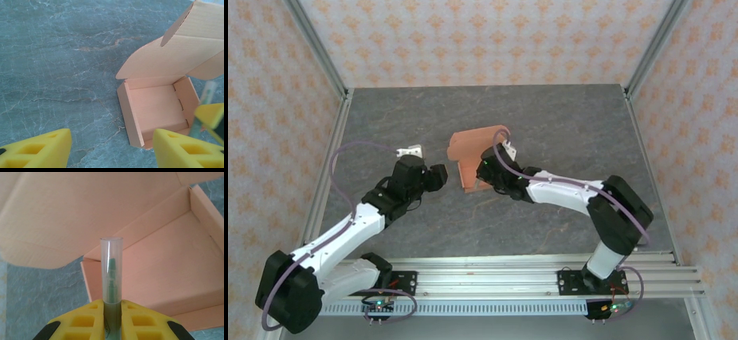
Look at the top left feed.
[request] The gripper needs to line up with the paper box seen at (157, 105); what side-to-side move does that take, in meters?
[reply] 0.094m to the right
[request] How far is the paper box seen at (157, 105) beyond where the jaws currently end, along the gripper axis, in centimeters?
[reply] 16.9cm
